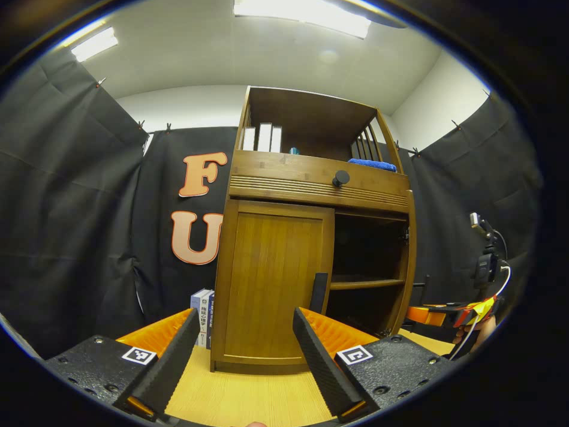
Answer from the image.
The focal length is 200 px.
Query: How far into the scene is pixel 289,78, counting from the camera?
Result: 67 inches
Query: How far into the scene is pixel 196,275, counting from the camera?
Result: 36 inches
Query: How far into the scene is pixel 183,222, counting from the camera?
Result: 38 inches
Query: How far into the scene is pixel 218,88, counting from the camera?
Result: 66 inches
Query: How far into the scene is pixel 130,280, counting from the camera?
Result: 30 inches
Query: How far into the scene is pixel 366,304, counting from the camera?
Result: 27 inches
